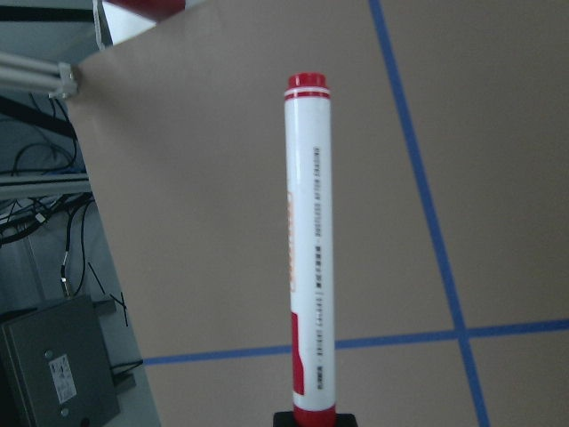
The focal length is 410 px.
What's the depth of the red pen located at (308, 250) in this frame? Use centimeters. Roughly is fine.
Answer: The red pen located at (308, 250) sits about 12 centimeters away.
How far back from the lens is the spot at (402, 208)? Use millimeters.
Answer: Looks like 388 millimeters.
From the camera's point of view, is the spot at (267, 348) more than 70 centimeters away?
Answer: No
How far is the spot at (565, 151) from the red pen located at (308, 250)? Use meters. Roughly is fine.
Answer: They're about 0.31 meters apart.
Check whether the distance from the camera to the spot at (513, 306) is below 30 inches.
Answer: Yes
